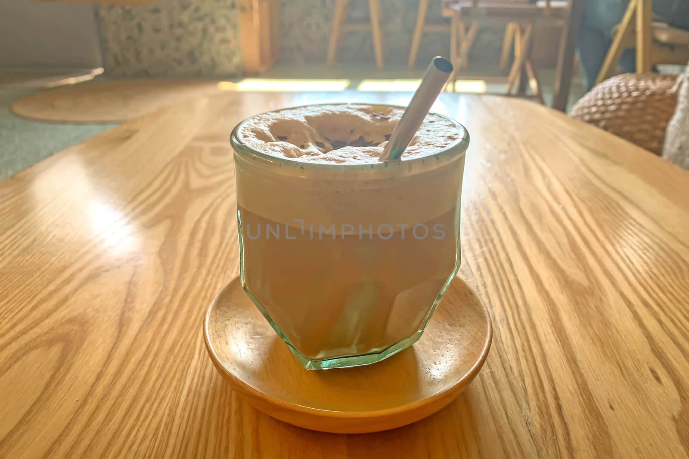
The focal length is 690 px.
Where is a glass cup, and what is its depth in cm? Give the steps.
Pixel: (349, 248)
Edge pixels: (241, 267), (458, 230)
Span in the image = sqrt((458 - 241)**2 + (267 - 230)**2) = 220 px
Actual span ~ 9.2 cm
Distance = focal length * actual span / span in the image = 690 * 9.2 / 220 = 28.9 cm
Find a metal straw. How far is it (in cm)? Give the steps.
Pixel: (417, 108)
Edge pixels: (386, 160), (445, 58)
Span in the image = sqrt((445 - 386)**2 + (160 - 58)**2) = 118 px
Actual span ~ 4.4 cm
Distance = focal length * actual span / span in the image = 690 * 4.4 / 118 = 25.7 cm
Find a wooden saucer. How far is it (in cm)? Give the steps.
Pixel: (350, 386)
Edge pixels: (213, 364), (480, 366)
Span in the image = sqrt((480 - 213)**2 + (366 - 364)**2) = 267 px
Actual span ~ 11.6 cm
Distance = focal length * actual span / span in the image = 690 * 11.6 / 267 = 30.0 cm
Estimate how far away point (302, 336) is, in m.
0.303
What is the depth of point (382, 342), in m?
0.308
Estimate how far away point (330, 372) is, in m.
0.304
